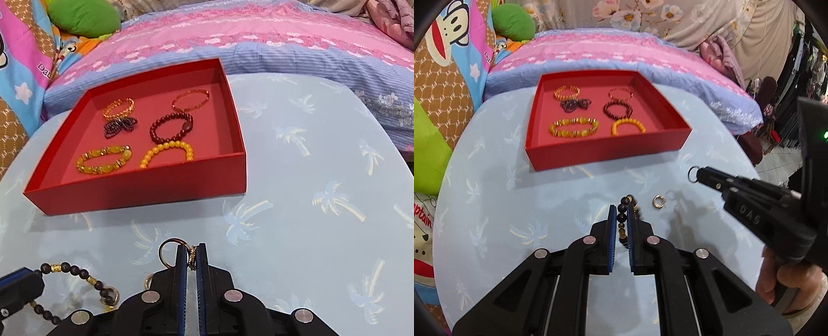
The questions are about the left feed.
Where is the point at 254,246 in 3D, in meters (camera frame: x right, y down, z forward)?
(0.039, 0.062, 0.173)

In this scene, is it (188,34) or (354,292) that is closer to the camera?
(354,292)

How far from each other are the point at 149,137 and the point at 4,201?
0.924ft

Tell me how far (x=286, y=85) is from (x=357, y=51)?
277mm

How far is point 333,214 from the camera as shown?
179 millimetres

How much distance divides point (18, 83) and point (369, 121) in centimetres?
70.9

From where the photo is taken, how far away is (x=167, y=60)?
1.376 feet

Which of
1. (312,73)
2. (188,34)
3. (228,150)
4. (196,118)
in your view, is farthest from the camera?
(188,34)

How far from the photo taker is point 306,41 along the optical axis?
0.437m

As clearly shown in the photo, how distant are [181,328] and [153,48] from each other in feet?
1.886

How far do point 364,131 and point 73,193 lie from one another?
356mm

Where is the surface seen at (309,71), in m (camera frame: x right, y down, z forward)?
(0.205, -0.196, 0.390)

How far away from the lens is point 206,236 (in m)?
0.185

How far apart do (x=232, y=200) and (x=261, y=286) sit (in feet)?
0.271

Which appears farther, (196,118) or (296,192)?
(196,118)

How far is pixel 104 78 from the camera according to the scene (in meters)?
0.441

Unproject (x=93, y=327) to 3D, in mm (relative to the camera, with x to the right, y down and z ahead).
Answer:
(-38, 52, 54)

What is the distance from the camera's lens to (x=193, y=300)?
0.151 meters

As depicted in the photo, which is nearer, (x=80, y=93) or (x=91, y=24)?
(x=80, y=93)

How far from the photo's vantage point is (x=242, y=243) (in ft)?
0.578

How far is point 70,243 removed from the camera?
19.7 centimetres

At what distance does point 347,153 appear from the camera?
0.738 feet

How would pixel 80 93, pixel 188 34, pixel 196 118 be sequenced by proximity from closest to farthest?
pixel 196 118 → pixel 80 93 → pixel 188 34
